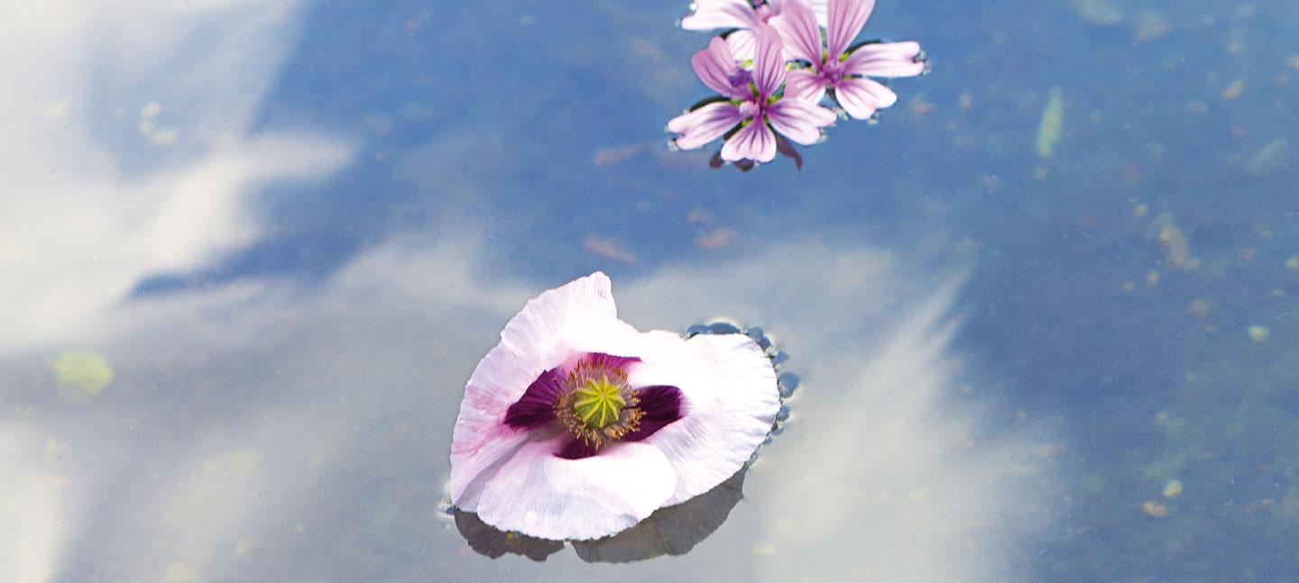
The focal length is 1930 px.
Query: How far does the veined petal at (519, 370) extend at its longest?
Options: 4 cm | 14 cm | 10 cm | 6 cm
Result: 6 cm
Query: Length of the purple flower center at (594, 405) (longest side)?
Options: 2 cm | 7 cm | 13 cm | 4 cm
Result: 4 cm
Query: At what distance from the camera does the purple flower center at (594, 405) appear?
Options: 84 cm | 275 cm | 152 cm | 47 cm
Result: 47 cm
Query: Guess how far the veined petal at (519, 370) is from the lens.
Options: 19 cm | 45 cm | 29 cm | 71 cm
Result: 45 cm
